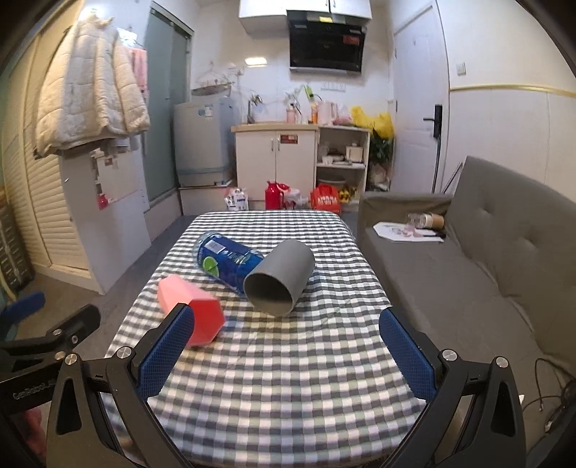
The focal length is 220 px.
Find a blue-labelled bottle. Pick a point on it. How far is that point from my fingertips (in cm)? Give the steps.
Where the fingertips would meet: pixel (290, 303), depth ≈ 12.9 cm
Blue-labelled bottle: pixel (225, 259), depth ≈ 30.5 cm
Forward = object depth - fingertip depth = 30.5 - 12.9 = 17.6 cm
Right of the fingertips ≈ -9.0 cm
Down from the fingertips ≈ -1.2 cm
Total distance = √(forward² + right² + down²) = √(17.6² + (-9.0)² + (-1.2)²) = 19.8 cm
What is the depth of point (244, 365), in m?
0.217
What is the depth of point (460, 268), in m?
0.714
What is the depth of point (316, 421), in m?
0.158
